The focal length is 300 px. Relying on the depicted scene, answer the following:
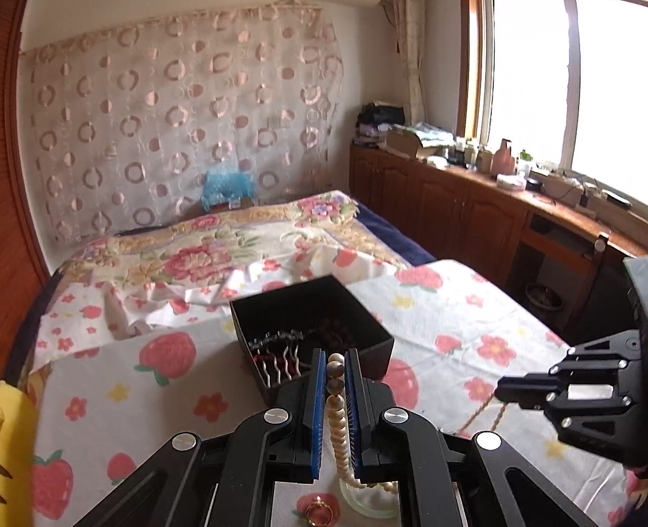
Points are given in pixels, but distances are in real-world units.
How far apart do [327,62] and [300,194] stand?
104.2 cm

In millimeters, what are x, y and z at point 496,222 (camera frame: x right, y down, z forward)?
(822, -211, 1250)

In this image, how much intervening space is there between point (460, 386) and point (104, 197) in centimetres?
215.2

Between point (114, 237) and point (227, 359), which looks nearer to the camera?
point (227, 359)

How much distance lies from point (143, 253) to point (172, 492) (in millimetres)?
1292

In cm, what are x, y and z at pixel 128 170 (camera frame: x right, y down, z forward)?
(-127.5, -62.9, 158.2)

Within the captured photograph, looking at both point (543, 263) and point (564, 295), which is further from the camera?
point (543, 263)

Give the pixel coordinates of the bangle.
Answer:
(370,507)

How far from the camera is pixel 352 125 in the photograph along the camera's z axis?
215.7cm

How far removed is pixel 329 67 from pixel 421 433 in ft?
7.57

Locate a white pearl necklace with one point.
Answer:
(338, 419)

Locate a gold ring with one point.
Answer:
(320,512)

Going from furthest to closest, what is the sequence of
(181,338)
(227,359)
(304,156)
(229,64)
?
(304,156)
(229,64)
(181,338)
(227,359)

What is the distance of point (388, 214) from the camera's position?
2.03 m

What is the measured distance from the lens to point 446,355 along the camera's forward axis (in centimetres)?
31.3

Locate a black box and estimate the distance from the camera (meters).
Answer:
(312,313), 0.352 meters

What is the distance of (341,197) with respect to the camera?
1.49 metres

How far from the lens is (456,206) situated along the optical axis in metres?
1.47

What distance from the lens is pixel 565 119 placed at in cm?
112.6

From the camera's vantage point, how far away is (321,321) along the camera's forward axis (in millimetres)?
335

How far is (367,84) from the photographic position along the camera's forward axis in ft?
6.67
